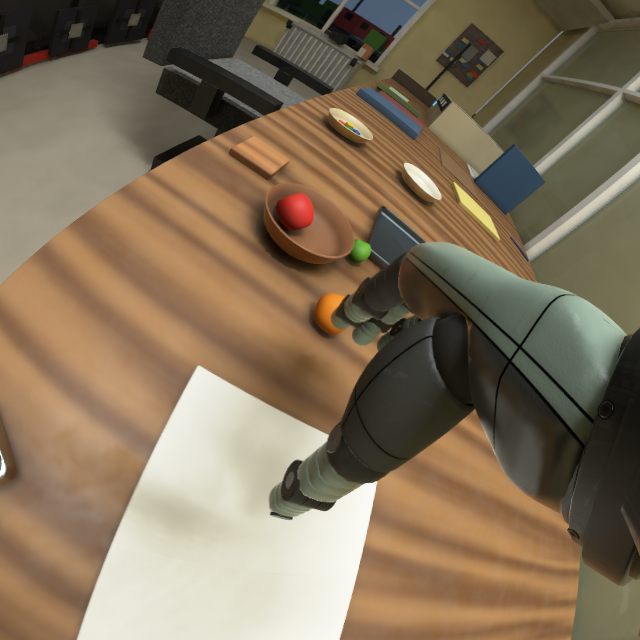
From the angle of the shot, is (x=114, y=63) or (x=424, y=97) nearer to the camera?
(x=114, y=63)

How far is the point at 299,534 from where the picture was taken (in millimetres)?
222

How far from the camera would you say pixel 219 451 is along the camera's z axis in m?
0.225

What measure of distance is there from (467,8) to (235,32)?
3872 mm

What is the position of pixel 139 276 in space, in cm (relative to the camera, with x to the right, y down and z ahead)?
(-16.3, -3.9, 26.0)

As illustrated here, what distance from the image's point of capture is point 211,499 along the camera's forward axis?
0.203 metres

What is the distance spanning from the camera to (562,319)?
0.196ft

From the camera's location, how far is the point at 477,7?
7.910ft

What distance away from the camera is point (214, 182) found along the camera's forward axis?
14.71 inches

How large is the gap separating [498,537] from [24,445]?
0.544 m

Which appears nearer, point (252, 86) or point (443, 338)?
point (443, 338)

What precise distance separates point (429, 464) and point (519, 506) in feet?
0.800

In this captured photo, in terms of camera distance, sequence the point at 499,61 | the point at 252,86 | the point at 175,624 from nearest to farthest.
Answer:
1. the point at 175,624
2. the point at 252,86
3. the point at 499,61

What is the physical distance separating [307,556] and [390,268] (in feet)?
0.751

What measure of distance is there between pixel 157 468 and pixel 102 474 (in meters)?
0.042

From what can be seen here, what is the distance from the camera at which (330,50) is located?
3.119 metres

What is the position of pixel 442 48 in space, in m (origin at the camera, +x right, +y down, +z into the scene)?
(1.628, -3.607, 3.015)

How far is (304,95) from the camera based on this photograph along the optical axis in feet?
9.760

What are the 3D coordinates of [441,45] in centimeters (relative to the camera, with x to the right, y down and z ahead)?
(161.1, -364.1, 298.8)

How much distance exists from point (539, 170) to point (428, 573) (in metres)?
2.179

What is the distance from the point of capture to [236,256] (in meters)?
0.335

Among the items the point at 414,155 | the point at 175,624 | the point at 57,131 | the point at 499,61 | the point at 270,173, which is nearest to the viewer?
the point at 175,624
